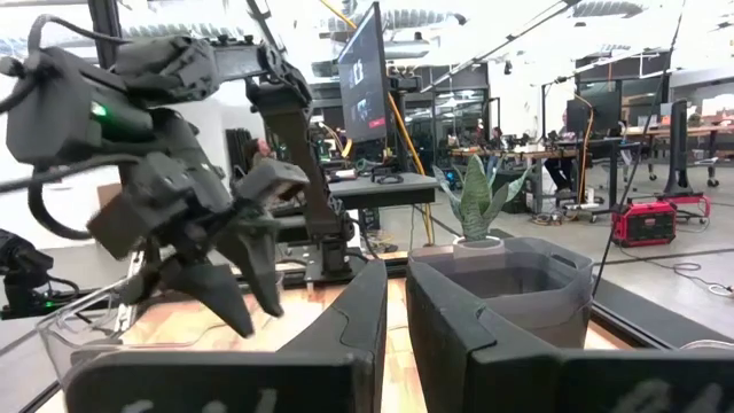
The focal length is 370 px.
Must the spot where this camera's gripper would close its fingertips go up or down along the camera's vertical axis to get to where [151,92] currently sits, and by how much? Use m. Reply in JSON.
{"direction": "up", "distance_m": 0.114}

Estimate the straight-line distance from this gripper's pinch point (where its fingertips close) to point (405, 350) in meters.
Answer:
0.431

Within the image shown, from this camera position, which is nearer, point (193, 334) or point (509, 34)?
point (193, 334)

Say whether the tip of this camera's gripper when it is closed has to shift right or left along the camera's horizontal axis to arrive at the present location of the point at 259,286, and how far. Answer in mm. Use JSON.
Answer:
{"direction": "left", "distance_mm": 96}

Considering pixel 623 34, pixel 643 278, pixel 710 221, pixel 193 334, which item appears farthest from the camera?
pixel 623 34

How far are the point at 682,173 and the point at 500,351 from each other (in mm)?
4815

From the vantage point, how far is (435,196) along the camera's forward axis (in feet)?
3.772

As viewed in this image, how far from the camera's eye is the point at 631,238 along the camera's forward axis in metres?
3.104

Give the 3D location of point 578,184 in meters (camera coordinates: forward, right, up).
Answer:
(3.881, 2.250, 0.254)

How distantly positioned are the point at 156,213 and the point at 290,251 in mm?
717

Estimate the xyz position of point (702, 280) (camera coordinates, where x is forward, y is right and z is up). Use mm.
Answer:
(2429, 2232, -477)

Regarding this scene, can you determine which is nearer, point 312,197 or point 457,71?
point 312,197

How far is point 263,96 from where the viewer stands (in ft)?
1.832

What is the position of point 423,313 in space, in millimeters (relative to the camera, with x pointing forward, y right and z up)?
(90, 14, -26)

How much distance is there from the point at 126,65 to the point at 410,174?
110.8 centimetres

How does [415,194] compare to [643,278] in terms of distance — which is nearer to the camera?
[415,194]

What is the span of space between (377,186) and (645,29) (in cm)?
566.4

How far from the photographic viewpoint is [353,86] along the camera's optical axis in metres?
1.336

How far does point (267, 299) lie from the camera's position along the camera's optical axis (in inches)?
12.08

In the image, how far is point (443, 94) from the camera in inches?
207.87

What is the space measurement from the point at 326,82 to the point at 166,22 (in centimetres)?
192.8

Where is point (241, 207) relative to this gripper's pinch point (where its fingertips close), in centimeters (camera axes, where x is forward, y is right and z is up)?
(18.2, -10.7, 1.9)

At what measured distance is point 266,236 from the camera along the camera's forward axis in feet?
1.057

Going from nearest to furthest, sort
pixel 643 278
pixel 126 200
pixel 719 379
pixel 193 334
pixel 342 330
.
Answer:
pixel 719 379 < pixel 342 330 < pixel 126 200 < pixel 193 334 < pixel 643 278

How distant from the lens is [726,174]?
4.822m

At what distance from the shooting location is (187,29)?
4.242 meters

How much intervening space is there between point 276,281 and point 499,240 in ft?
1.612
